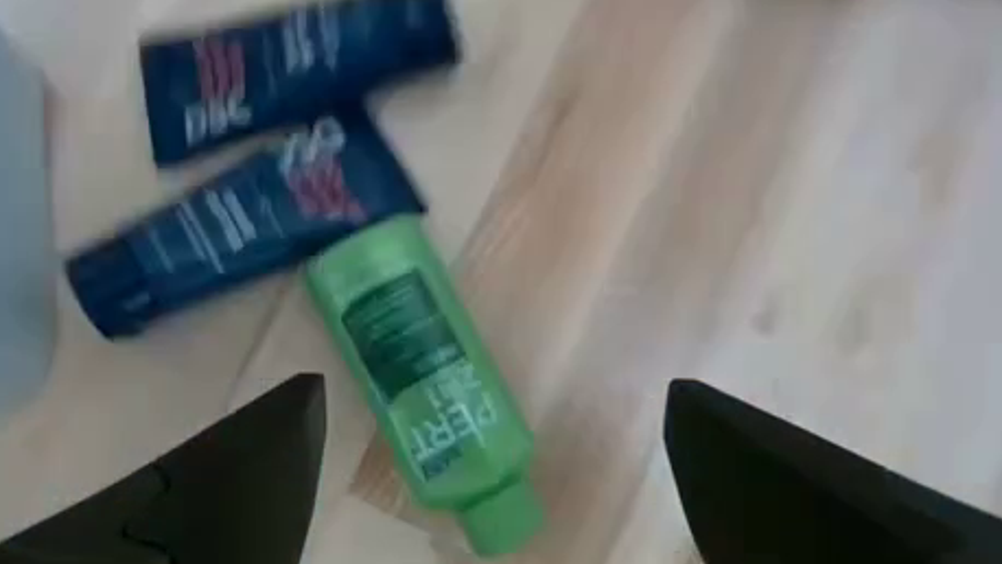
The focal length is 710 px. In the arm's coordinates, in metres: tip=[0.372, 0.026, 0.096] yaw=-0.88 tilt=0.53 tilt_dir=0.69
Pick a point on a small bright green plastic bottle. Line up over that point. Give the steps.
Small bright green plastic bottle: at (425, 385)
Where the gripper would land: (470, 406)
Offset right in the picture ≈ -0.013 m
Offset up in the picture ≈ 0.005 m
Picture right, in the arm's axes = (cos(yaw), sin(yaw)) = (cos(-0.88), sin(-0.88)) = (0.637, -0.771)
Picture up, in the arm's axes = (-sin(yaw), cos(yaw)) = (0.771, 0.637)
Move = offset right × picture right + offset up × picture up = -0.013 × (0.637, -0.771) + 0.005 × (0.771, 0.637) = (-0.004, 0.013) m
Goal = tip + move = (0.372, 0.026) + (-0.004, 0.013) = (0.368, 0.039) m
Distance to move = √((-0.004)² + 0.013²) = 0.014 m
Lined up before moving (within 0.02 m)? 0.014 < 0.02, so yes
